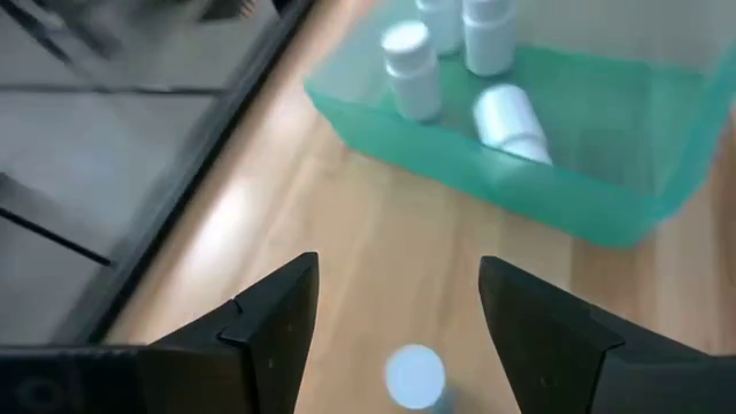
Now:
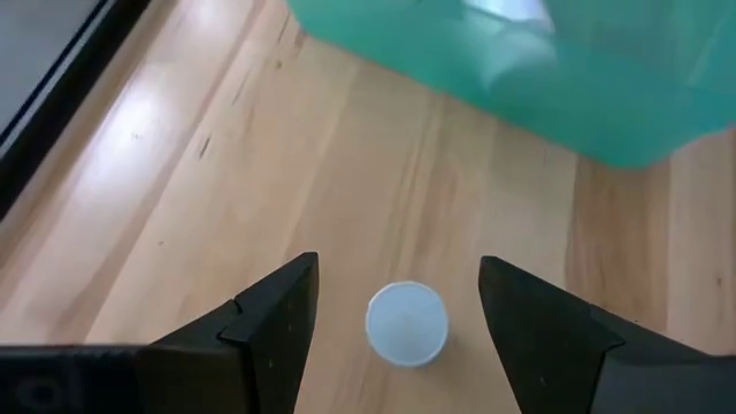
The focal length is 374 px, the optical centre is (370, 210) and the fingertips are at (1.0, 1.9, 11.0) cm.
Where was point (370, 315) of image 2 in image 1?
[390, 367]
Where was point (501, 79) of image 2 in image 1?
[506, 177]
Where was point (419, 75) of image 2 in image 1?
[439, 177]
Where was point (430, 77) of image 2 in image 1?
[448, 179]
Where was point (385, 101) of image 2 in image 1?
[414, 200]
